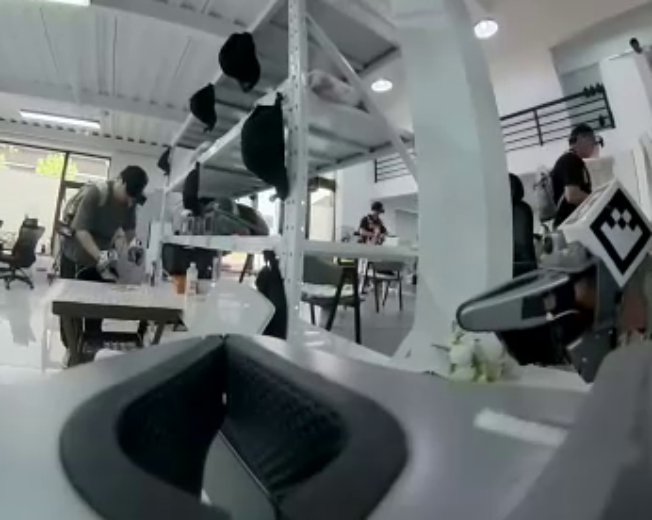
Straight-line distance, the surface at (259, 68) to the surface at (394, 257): 81.2 cm.
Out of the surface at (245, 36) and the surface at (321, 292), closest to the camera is the surface at (245, 36).
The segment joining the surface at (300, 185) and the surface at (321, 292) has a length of 124.4 cm.
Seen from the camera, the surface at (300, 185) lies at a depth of 65.5 cm.
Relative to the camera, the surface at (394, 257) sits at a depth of 99.3 cm.
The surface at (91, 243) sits 139.2 cm from the camera.
